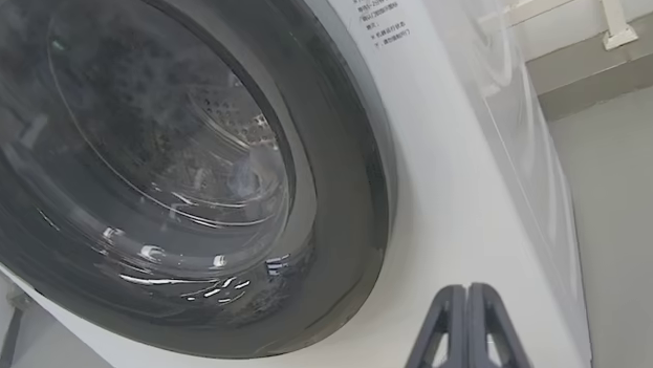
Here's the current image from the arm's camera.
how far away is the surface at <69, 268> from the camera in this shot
I'd say 0.578m.

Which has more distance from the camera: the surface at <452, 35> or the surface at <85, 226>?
The surface at <85, 226>, it's more distant.

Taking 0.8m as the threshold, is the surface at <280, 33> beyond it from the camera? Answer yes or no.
No.

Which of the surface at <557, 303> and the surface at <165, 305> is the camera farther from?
The surface at <165, 305> sits farther back.

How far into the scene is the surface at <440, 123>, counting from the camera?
That's 0.376m.

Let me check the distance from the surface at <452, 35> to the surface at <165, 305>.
~0.397m

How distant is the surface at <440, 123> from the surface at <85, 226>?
Around 0.388m.

